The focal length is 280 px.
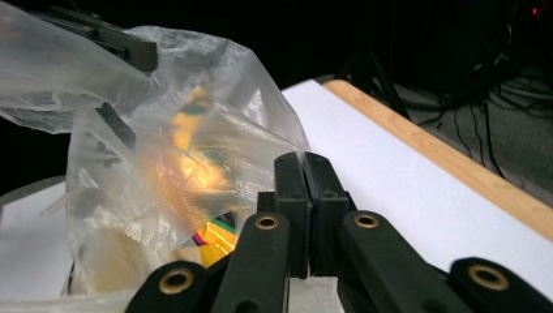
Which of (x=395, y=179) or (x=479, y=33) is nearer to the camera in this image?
(x=395, y=179)

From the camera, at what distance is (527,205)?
31.4 cm

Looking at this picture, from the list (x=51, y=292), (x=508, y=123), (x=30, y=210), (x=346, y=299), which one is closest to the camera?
(x=346, y=299)

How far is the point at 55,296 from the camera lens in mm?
285

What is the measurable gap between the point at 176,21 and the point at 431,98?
126.8 cm

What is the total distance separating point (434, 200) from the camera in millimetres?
315

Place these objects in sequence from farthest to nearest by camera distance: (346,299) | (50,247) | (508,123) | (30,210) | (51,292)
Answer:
(508,123) → (30,210) → (50,247) → (51,292) → (346,299)

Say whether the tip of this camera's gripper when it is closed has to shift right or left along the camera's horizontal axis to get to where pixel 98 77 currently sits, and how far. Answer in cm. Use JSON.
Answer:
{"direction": "left", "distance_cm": 14.0}

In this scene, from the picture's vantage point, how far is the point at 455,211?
0.303 meters

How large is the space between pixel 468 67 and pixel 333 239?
5.073ft

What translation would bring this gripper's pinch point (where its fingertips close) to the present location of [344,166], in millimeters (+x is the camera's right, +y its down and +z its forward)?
(80, 6, 252)

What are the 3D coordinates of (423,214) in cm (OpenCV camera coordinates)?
(15.9, 6.3, 30.5)

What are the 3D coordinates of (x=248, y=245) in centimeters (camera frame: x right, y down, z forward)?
(-0.6, 2.0, 6.2)

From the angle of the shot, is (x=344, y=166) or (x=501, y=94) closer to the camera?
(x=344, y=166)

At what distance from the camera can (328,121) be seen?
1.411 ft

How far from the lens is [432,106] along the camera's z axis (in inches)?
56.37

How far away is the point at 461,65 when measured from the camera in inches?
51.27

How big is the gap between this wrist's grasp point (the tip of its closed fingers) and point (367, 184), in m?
0.251

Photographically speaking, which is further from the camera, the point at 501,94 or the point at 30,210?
the point at 501,94

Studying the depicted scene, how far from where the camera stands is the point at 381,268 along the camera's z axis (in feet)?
0.178

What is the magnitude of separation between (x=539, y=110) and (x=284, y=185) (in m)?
1.812

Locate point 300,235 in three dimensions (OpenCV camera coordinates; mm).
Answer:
(7, 22, 78)

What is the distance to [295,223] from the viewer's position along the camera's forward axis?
0.078 metres

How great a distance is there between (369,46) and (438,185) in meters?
1.143

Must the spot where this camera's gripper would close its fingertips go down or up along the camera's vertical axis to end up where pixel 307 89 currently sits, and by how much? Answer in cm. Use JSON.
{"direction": "up", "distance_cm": 12.5}

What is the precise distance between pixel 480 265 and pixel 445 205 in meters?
0.294

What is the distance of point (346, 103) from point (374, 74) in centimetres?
103.5
